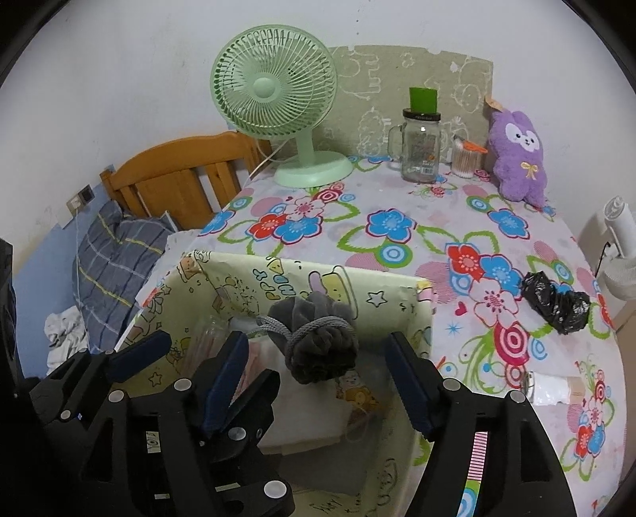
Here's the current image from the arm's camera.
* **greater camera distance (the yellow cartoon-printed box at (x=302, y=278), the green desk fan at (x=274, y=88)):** the green desk fan
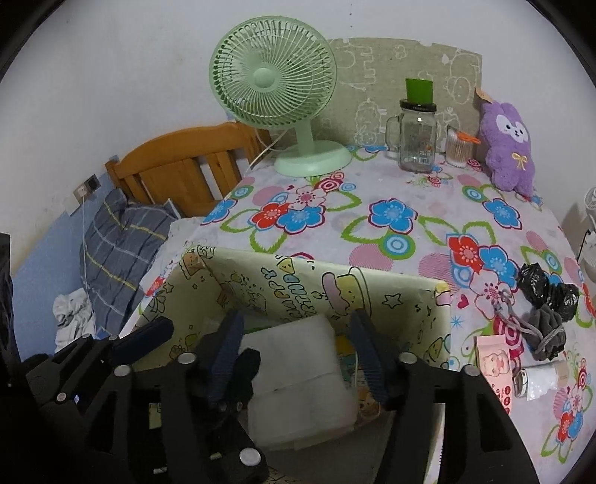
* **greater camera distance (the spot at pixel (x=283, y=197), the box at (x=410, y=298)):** the spot at pixel (x=283, y=197)
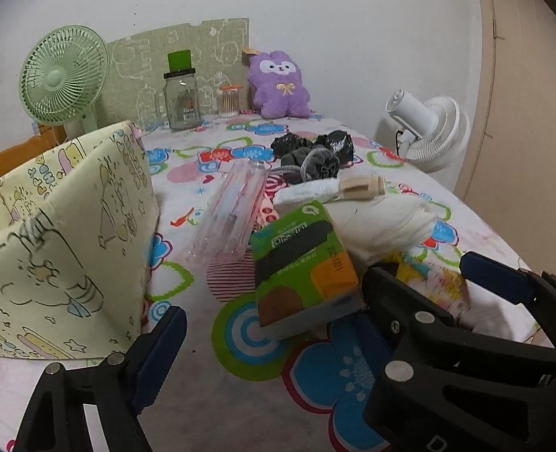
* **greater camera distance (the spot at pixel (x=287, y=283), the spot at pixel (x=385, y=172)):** the spot at pixel (x=385, y=172)
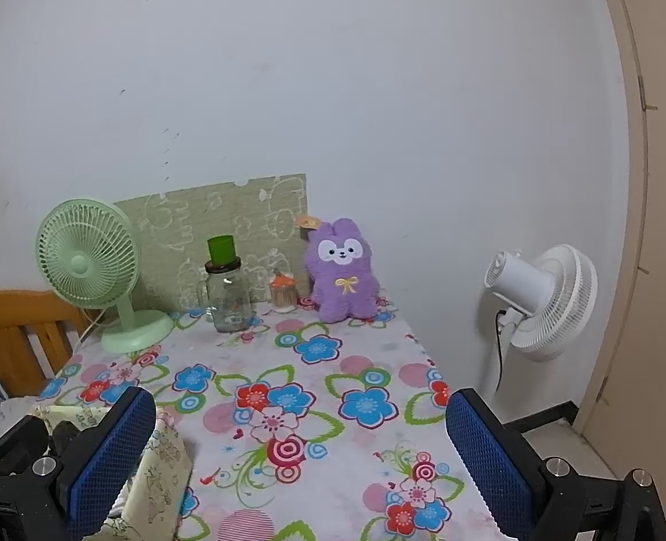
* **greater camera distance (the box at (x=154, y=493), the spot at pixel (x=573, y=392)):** the spot at pixel (x=573, y=392)
